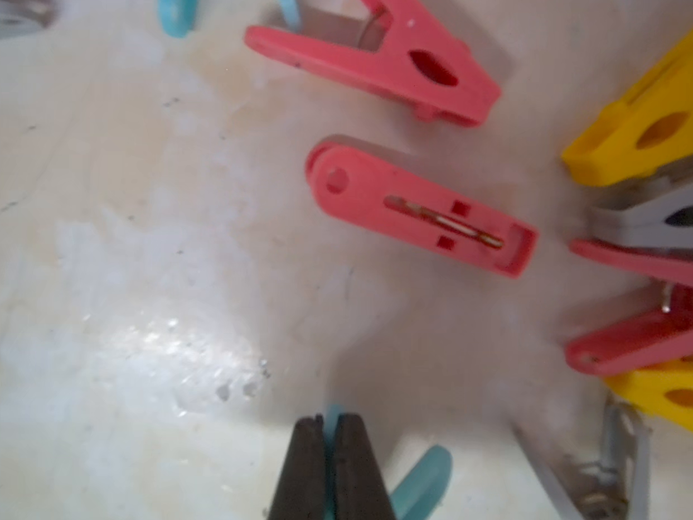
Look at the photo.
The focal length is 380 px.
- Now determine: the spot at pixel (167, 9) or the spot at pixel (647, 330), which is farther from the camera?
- The spot at pixel (647, 330).
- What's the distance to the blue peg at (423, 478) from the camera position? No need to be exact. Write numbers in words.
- Eleven centimetres.
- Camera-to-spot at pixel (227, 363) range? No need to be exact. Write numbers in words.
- Eleven centimetres.
